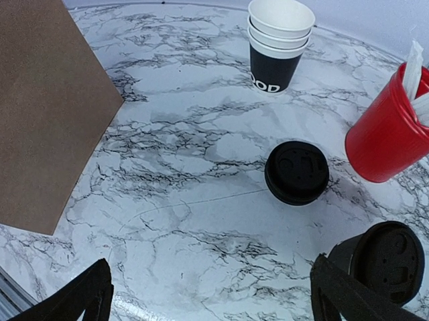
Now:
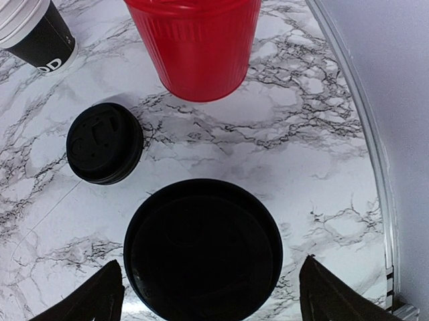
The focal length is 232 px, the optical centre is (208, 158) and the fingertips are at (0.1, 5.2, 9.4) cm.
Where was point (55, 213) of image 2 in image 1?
[224, 202]
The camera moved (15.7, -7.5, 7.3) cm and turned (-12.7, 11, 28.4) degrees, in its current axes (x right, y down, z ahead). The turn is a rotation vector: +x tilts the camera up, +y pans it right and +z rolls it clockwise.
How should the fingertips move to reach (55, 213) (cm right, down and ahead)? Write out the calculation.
In image 1: (224, 202)
Lens distortion: too large to triangulate
Estimated depth ≈ 22.9 cm
Right of the camera ≈ -18.3 cm
Down from the camera ≈ 6.6 cm
Offset = (right, down, depth) - fingertips = (-18.3, 6.6, 22.9) - (0.1, 5.2, 9.4) = (-18.4, 1.4, 13.5) cm
Between the fingers? no
